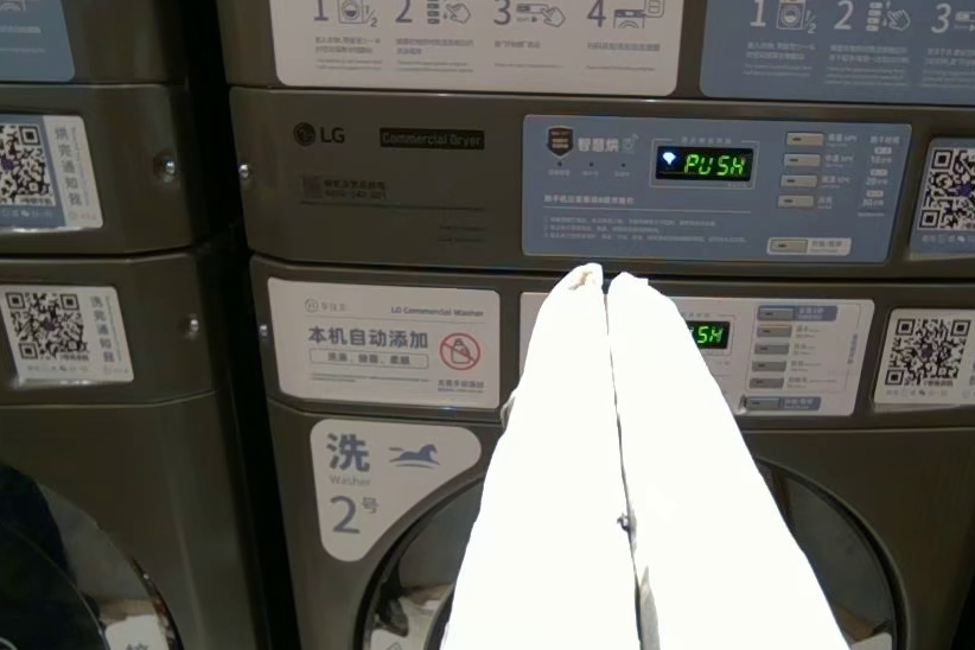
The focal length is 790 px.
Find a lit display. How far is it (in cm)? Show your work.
Pixel: (703, 164)
Endpoints: (656, 163), (753, 165)
Apparent span = √((753 - 656)² + (165 - 163)²) = 97 px
Real span ≈ 7.2 cm
Depth = focal length × real span / apparent span = 790 × 7.2 / 97 = 58.6 cm
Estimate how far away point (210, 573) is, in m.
0.771
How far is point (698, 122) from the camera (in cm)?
56.1
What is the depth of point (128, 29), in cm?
56.9
